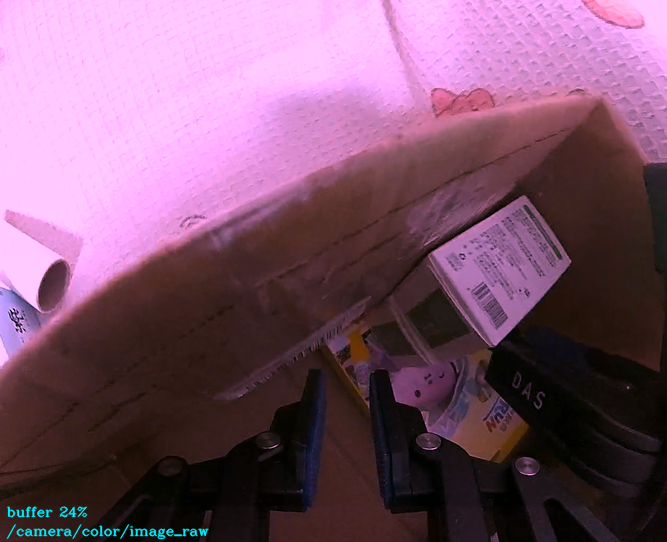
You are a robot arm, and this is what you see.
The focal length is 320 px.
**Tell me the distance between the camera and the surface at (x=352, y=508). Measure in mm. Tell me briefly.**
Maybe 217 mm.

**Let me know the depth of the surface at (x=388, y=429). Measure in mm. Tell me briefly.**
About 81 mm.

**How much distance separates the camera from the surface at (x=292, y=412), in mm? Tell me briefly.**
About 94 mm from the camera.

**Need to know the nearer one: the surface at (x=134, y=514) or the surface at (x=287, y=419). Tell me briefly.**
It looks like the surface at (x=134, y=514) is nearer.

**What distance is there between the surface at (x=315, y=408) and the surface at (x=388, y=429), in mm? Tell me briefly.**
I'd say 25 mm.

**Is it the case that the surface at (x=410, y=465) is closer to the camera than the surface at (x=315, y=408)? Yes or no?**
Yes.

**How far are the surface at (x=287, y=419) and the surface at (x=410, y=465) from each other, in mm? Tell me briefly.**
Roughly 41 mm in a straight line.

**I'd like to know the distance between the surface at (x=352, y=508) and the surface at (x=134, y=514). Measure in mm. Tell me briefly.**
About 231 mm.

